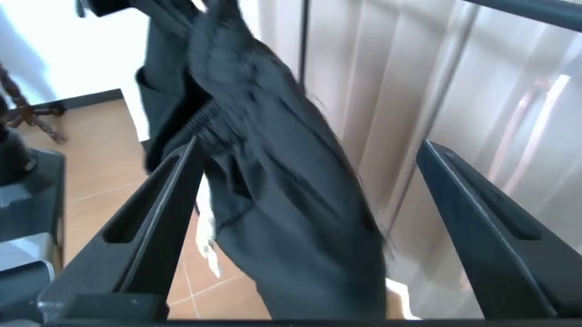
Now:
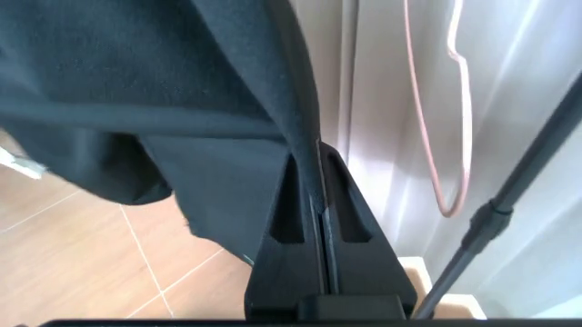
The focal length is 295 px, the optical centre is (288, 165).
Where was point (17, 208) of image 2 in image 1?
[84, 182]
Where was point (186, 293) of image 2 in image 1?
[213, 300]
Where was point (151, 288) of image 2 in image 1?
[184, 290]
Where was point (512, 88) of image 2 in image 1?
[571, 207]
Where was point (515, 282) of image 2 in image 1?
out of view
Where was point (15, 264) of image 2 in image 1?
[75, 233]
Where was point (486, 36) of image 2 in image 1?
[555, 159]
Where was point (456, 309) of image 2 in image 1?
out of view
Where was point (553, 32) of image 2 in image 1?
out of view
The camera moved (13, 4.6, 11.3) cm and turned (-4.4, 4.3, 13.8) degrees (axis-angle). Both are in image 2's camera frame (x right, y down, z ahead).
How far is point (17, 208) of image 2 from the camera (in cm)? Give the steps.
In image 1: (84, 182)
Lens distortion: too large to triangulate
Estimated depth ≈ 144.5 cm
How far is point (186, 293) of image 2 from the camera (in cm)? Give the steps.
In image 1: (213, 300)
Lens distortion: small
With the camera's turn undone = (213, 300) rotated by (4.4, -4.3, -13.8) degrees = (224, 292)
Shift in x = 224 − 186 = 38 px
Pixels from centre = 224 − 288 = -64 px
Depth = (focal length × move right − pixels from centre × move ahead) / shift = (295 × 13 − (-64) × 11.3) / 38 = (3835 − (-723.2)) / 38 = 4558.2 / 38 = 120.0 cm
